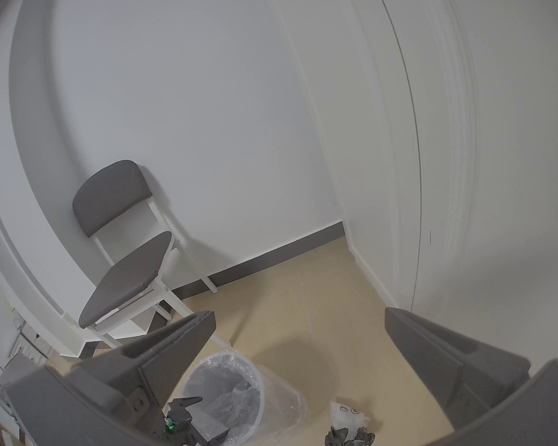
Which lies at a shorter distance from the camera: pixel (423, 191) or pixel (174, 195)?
Pixel (423, 191)
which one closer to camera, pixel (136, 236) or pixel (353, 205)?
Pixel (353, 205)
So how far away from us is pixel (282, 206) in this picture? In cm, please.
~84.4 cm
